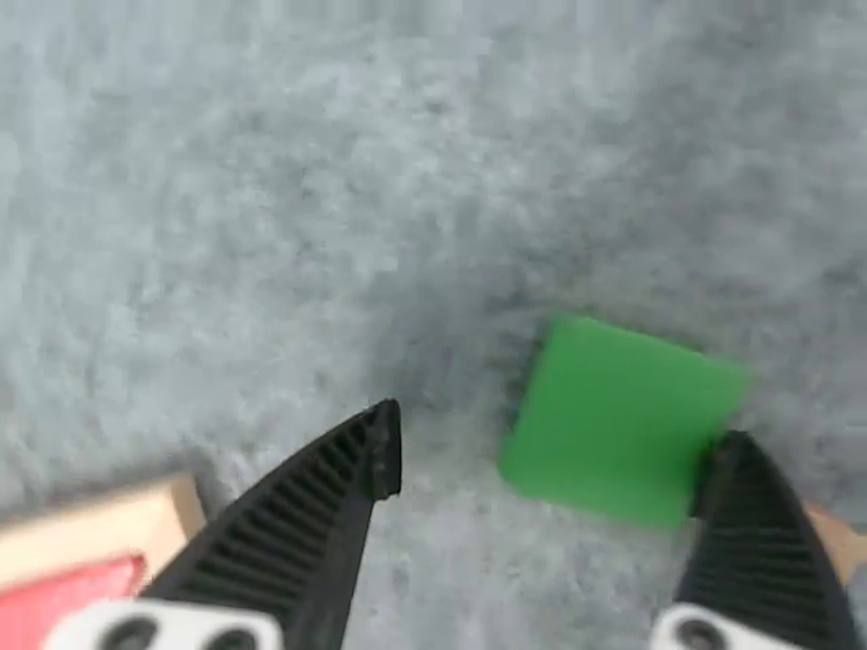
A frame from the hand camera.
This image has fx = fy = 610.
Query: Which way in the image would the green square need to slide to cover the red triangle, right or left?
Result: Left
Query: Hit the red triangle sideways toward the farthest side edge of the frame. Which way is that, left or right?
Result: Right
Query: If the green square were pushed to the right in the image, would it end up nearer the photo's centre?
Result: No
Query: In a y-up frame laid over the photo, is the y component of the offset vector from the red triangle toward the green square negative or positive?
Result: Positive
